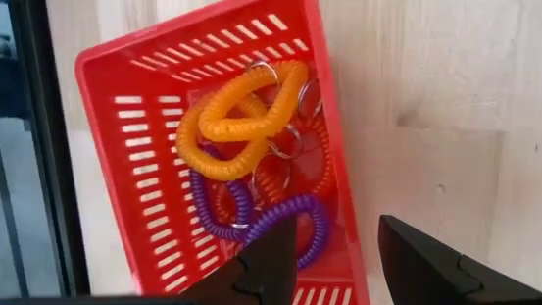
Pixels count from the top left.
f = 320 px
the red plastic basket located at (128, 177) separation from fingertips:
11 cm
